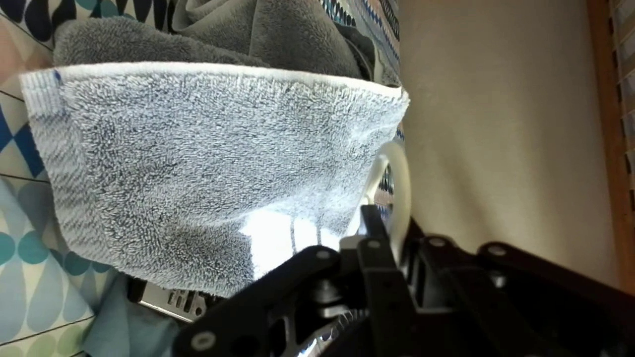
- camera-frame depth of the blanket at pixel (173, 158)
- Roughly 21.9 centimetres
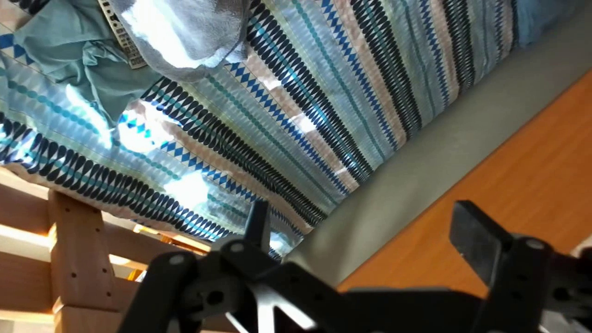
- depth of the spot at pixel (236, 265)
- Roughly 10.6 centimetres
